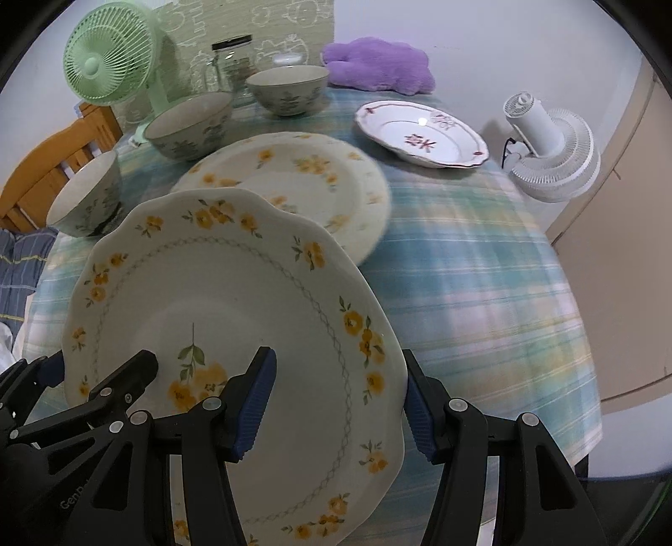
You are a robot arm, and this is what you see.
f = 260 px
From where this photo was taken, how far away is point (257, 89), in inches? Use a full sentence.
From the viewpoint of this photo, point (257, 89) is 10.2 inches away.
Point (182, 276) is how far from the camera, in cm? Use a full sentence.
The estimated depth of point (182, 276) from the camera is 13.4 centimeters.
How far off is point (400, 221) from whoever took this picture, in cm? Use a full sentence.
From the viewpoint of this photo, point (400, 221) is 22.5 centimeters away.
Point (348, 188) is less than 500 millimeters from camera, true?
yep
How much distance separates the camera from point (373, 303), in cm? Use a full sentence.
The distance between the lens and point (373, 303) is 10.5 centimeters.
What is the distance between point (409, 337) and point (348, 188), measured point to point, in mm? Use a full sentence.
The real-world distance between point (409, 337) and point (348, 188) is approximately 131 millimeters.
